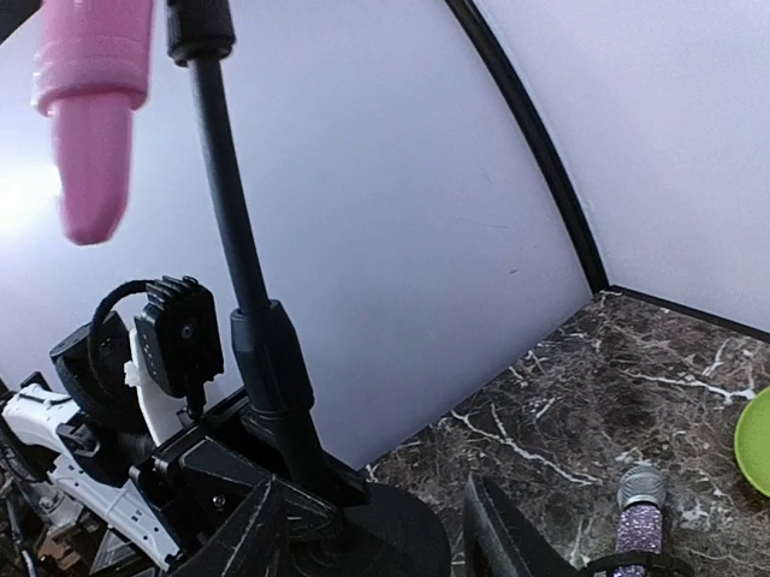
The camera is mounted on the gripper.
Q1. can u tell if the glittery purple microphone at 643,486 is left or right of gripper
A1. Right

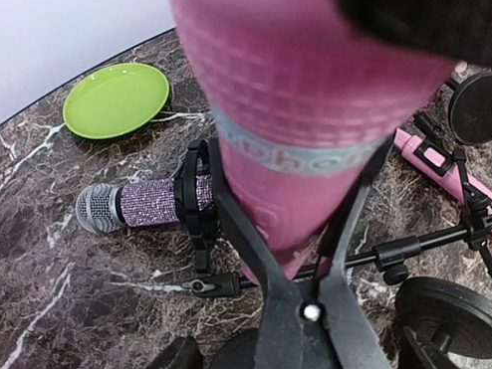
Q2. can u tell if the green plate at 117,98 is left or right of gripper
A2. Left

